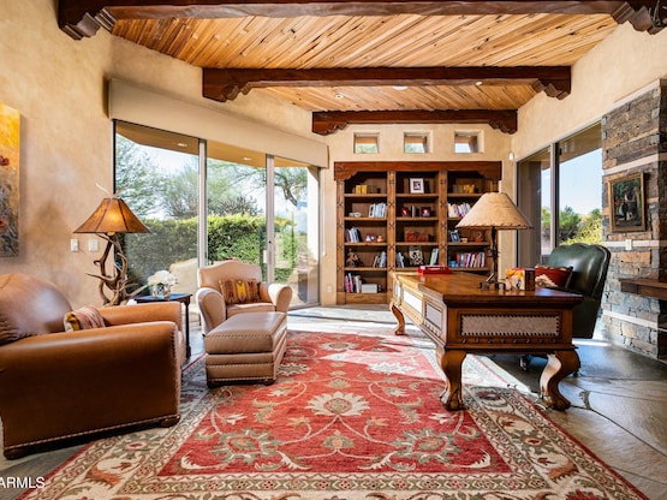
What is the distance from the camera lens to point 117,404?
2.00 m

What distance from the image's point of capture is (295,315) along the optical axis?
5550 mm

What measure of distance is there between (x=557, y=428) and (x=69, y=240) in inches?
160

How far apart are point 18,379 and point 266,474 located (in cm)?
127

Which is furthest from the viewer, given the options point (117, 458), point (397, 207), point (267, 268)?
point (397, 207)

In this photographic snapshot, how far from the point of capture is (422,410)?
7.51 feet

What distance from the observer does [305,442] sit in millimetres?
1943

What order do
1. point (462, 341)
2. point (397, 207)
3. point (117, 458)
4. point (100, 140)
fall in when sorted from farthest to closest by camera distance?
point (397, 207) → point (100, 140) → point (462, 341) → point (117, 458)

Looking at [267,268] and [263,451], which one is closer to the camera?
[263,451]

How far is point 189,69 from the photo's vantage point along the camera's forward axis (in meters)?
4.75

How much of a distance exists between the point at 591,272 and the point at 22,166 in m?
4.70

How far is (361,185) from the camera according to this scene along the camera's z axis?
6652mm

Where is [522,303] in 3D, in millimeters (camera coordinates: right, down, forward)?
(1115, 315, 2170)

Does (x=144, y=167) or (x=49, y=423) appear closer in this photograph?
(x=49, y=423)

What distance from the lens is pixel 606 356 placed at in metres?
3.42

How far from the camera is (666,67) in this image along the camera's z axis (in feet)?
10.9

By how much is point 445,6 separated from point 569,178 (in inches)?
119

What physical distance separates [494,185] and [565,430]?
5.24 m

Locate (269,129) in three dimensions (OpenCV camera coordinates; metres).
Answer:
(-0.95, -1.82, 5.64)

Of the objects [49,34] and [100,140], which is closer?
[49,34]

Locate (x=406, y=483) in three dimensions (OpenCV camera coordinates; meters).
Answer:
(0.32, 1.00, 1.60)

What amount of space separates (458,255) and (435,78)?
305 centimetres

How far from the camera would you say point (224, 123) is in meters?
5.05
